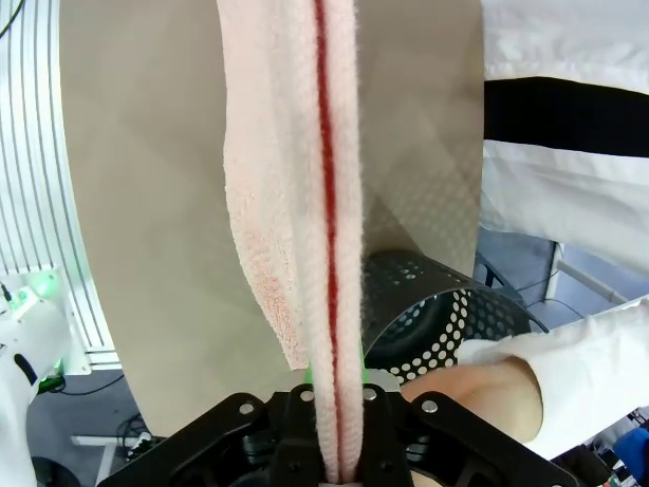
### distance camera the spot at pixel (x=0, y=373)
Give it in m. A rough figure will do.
Around 0.40m.

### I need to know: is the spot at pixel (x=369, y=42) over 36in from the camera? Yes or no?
No.

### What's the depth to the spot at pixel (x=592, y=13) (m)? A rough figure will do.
Around 0.30m.

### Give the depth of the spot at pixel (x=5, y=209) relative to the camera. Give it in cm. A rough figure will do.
Around 53cm.

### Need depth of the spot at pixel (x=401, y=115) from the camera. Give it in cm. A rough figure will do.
Around 50cm.

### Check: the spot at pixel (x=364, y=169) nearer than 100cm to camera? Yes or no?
Yes.

